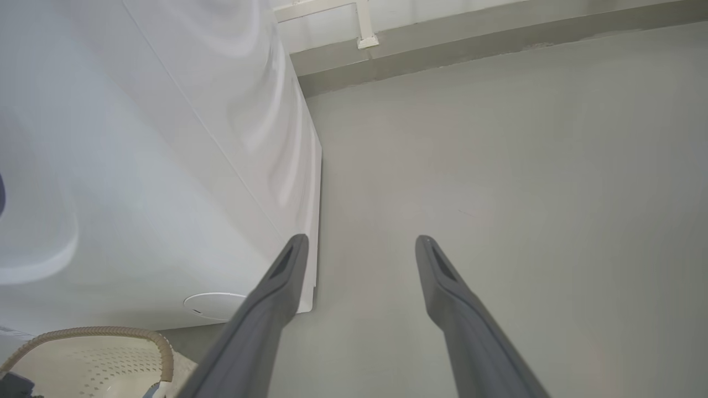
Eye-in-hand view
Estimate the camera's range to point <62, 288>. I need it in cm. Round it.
32 cm

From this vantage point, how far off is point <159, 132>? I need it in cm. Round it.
18 cm

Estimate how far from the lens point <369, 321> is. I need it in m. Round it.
0.42 m

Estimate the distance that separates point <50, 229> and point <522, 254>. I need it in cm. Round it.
61 cm

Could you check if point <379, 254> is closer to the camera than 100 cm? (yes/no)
yes

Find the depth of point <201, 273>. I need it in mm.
310 mm

